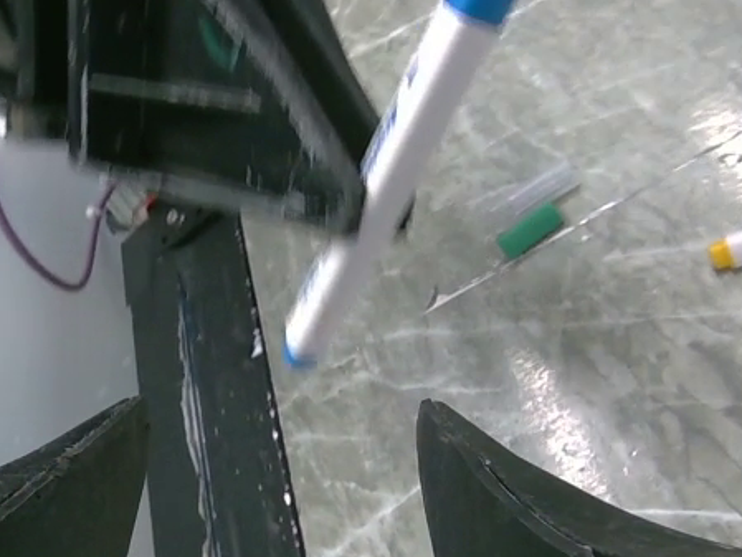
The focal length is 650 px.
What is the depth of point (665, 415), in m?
0.25
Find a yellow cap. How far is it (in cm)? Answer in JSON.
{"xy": [722, 258], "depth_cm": 24.7}
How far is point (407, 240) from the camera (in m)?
0.35
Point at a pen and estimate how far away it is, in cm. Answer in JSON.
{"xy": [465, 23], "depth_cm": 11.8}
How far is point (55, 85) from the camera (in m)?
0.18
